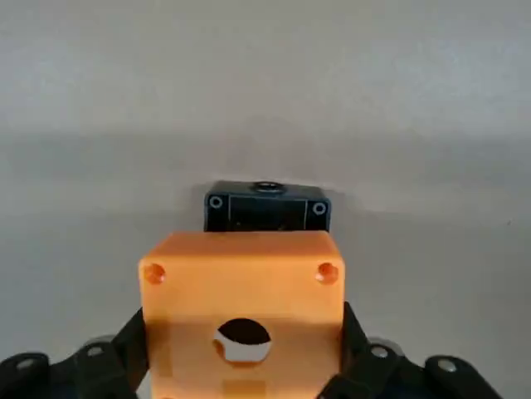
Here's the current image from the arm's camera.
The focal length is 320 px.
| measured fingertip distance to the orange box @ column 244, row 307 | 3.9 cm |
